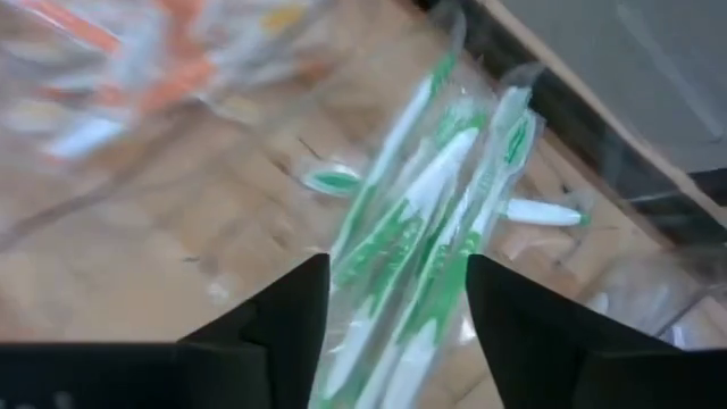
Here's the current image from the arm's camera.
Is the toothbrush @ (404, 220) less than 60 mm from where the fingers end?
no
